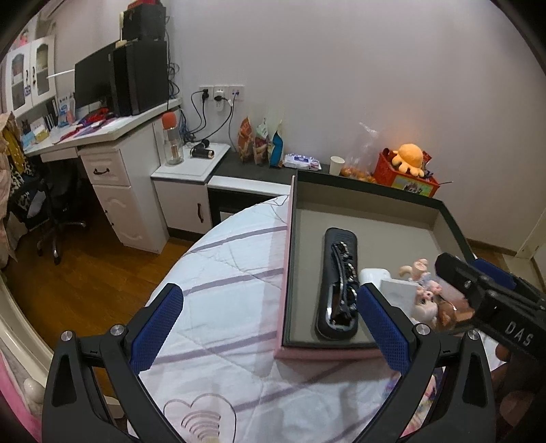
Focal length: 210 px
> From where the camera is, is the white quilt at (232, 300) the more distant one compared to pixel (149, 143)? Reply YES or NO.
NO
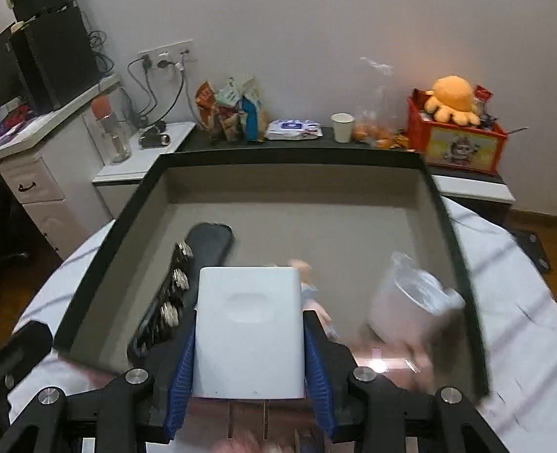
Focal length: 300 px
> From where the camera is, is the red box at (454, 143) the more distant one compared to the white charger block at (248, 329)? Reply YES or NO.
YES
